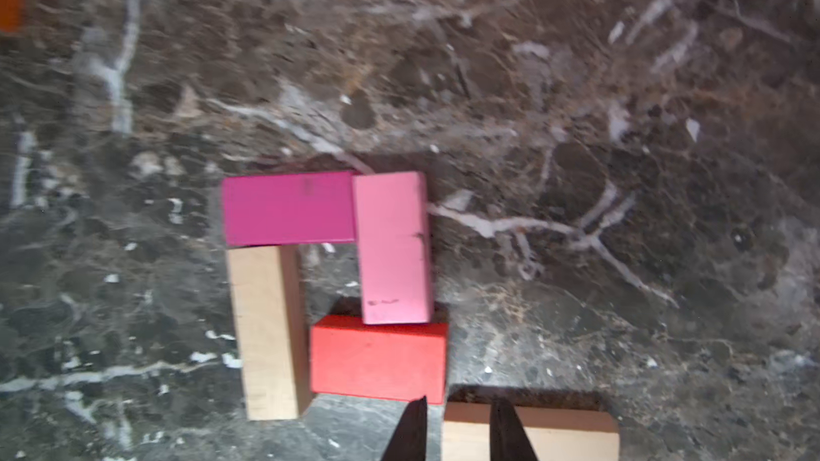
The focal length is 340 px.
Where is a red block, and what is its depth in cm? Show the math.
Location: (378, 359)
Edges: (310, 354), (446, 363)
Size in the image = √((446 − 310)² + (363 − 354)²) = 136 px
Actual size ≈ 6.1 cm
Distance = focal length × actual size ÷ size in the image = 340 × 6.1 ÷ 136 = 15.2 cm
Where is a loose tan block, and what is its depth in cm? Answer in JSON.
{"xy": [551, 450], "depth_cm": 14.5}
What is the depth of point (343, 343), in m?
0.150
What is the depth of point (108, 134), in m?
0.169
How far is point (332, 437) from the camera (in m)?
0.170
